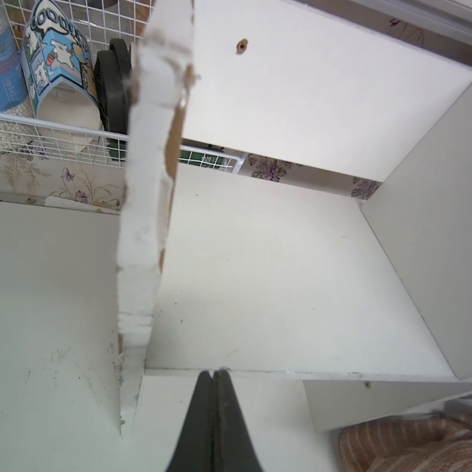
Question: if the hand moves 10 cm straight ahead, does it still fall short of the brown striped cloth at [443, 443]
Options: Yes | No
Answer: No

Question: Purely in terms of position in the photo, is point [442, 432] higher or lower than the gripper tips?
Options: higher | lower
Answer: lower

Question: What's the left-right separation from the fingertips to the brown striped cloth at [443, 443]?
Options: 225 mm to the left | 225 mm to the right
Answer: 225 mm to the right

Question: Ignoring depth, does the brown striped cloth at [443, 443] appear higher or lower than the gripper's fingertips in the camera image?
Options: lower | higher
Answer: lower

